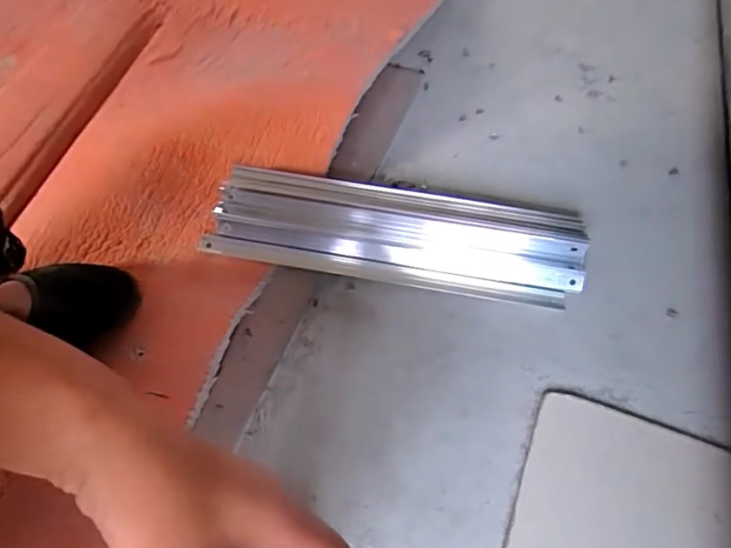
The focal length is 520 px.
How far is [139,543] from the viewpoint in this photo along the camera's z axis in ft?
0.611

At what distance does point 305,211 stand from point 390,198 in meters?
0.083

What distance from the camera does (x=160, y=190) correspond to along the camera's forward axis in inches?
21.12

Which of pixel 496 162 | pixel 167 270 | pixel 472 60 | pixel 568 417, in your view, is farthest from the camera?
pixel 472 60

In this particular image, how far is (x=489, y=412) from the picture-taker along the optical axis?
0.425 meters

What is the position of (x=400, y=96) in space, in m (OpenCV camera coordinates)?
(0.042, -0.211, 0.612)

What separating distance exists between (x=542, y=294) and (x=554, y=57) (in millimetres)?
343

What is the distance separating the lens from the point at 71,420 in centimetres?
19.5

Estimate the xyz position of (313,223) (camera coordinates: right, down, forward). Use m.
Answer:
(-0.050, -0.048, 0.498)

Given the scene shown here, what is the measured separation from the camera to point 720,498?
38.2 centimetres

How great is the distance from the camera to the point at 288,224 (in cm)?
50.0

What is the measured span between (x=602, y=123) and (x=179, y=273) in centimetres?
48.7

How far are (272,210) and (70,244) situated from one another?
0.202m

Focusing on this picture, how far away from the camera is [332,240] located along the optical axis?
496 mm

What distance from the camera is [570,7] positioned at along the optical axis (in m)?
0.688

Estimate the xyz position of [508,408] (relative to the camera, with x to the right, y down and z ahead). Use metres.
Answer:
(0.118, 0.111, 0.426)

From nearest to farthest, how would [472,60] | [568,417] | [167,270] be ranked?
[568,417] → [167,270] → [472,60]

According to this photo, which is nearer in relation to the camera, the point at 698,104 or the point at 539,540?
the point at 539,540

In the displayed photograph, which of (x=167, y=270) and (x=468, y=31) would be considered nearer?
(x=167, y=270)

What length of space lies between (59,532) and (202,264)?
240 millimetres

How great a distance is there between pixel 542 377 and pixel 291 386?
0.703 ft

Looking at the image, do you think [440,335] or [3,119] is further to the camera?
[3,119]

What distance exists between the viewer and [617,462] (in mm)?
398
